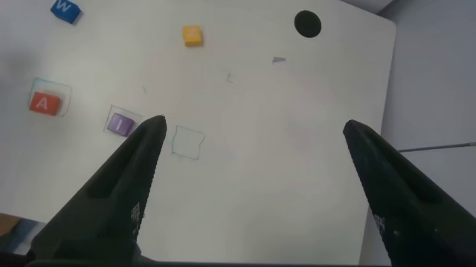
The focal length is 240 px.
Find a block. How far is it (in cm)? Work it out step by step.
Location: (45, 104)
Endpoints: (43, 112), (47, 94)
Span in pixels = √((47 − 43)² + (112 − 94)²) = 18 px
Real span ≈ 2.9 cm
Depth = focal length × real span / span in pixels = 240 × 2.9 / 18 = 38.7 cm
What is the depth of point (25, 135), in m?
0.37
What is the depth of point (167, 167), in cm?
40.4
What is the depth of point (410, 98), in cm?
45.7
